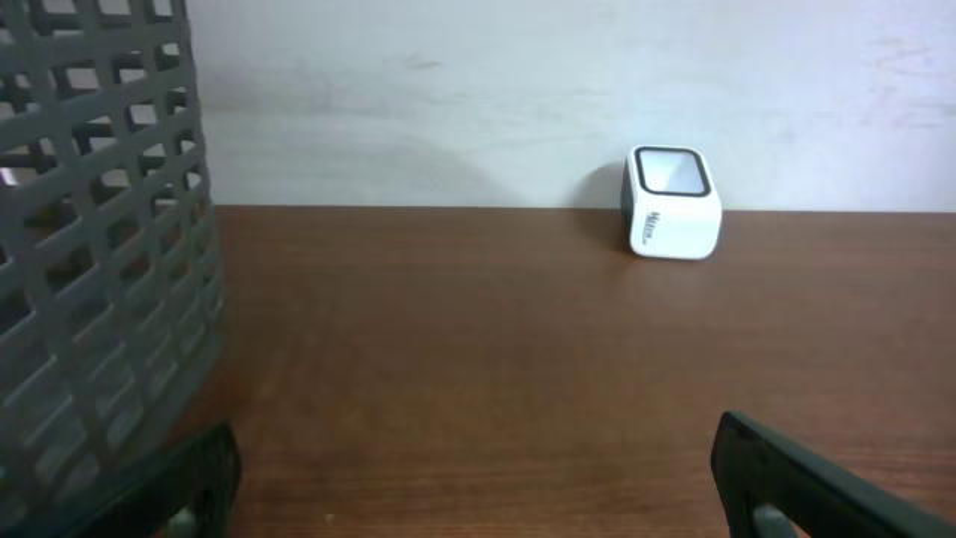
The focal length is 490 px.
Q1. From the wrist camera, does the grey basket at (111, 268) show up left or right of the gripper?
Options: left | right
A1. left

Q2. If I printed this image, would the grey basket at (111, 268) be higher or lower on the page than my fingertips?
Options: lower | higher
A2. higher

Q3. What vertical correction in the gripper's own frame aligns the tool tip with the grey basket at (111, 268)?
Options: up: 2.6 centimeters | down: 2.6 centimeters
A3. down: 2.6 centimeters

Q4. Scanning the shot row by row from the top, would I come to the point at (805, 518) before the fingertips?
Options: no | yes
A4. no

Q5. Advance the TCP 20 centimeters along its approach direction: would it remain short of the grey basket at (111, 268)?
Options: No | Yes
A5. No

